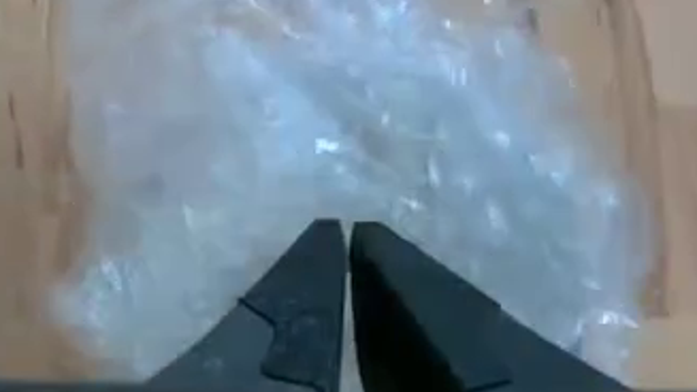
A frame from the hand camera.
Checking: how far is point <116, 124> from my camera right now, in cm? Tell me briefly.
The z-distance from the camera to point <116, 124> is 24.8 cm.

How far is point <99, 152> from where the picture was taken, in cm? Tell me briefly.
From the lens, point <99, 152> is about 24.5 cm away.

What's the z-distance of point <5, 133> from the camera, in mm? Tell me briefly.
From where the picture was taken, point <5, 133> is about 244 mm away.

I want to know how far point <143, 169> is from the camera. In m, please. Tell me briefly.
Point <143, 169> lies at roughly 0.245 m from the camera.

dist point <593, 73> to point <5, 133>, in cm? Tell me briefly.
A string stretched from point <593, 73> to point <5, 133> would measure 22.2 cm.

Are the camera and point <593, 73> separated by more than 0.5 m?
no

